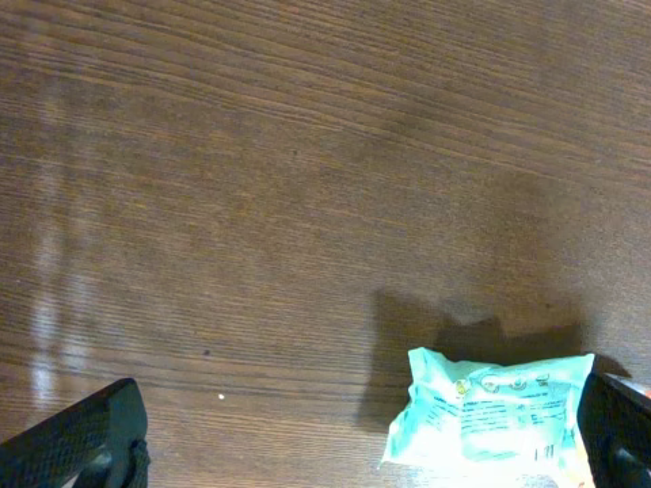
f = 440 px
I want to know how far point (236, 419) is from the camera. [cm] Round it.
Around 27 centimeters.
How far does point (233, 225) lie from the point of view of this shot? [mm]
253 millimeters or so.
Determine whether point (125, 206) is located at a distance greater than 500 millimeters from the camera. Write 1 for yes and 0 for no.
0
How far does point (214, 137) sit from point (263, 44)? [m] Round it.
I get 0.06 meters.
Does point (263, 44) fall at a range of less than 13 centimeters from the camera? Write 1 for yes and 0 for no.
0
